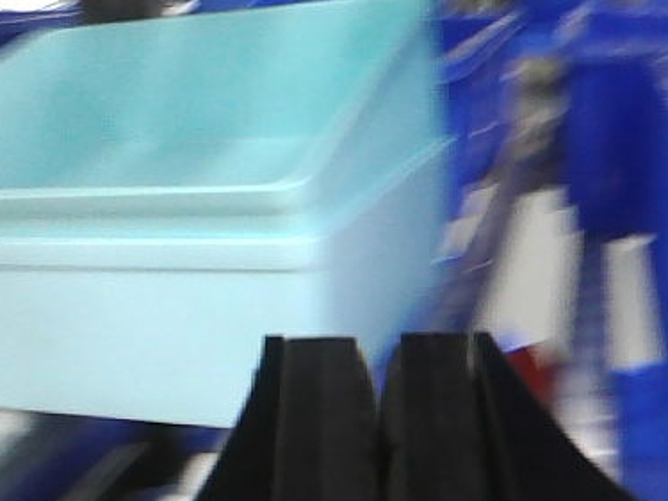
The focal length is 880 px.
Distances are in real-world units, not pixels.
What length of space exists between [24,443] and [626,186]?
516 millimetres

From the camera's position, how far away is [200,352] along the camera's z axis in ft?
1.416

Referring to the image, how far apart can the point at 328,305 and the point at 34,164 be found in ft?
1.003

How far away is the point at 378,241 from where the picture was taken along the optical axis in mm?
467

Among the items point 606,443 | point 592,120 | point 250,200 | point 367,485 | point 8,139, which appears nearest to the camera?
point 367,485

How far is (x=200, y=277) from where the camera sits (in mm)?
414

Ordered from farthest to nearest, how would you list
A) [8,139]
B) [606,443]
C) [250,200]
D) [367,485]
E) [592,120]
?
[592,120] → [8,139] → [606,443] → [250,200] → [367,485]

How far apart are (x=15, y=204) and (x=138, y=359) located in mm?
95

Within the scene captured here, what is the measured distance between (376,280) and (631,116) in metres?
0.373

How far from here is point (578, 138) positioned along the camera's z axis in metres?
0.755

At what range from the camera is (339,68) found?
1.976 feet

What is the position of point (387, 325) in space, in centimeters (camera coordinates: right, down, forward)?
(3.0, 4.1, 49.4)

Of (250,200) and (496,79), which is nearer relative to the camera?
(250,200)

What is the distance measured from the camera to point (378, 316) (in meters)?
0.476

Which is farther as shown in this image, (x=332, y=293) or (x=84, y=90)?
(x=84, y=90)

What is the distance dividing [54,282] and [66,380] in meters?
0.055

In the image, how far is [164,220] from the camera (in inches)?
16.15

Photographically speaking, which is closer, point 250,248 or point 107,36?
point 250,248

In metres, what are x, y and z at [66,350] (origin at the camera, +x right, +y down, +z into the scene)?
(-0.132, 0.049, 0.455)

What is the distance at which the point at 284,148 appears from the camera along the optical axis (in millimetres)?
631

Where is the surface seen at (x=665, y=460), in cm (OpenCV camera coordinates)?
(15.9, 10.0, 43.2)

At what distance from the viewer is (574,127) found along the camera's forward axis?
755 mm

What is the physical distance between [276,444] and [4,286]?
0.383 m
